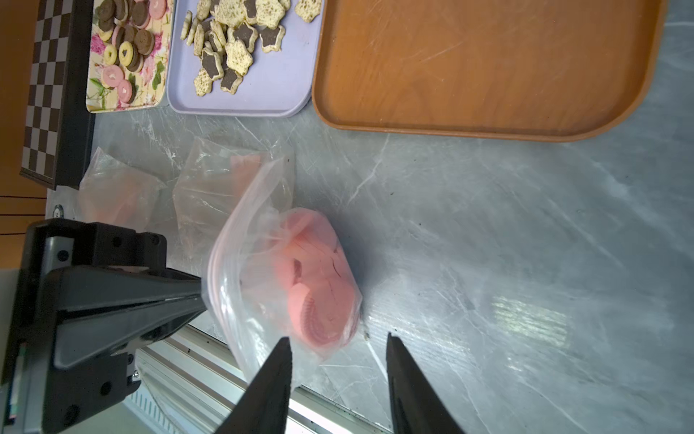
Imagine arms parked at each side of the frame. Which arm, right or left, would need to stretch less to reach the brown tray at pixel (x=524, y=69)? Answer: Right.
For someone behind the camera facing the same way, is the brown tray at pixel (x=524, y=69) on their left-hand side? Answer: No.
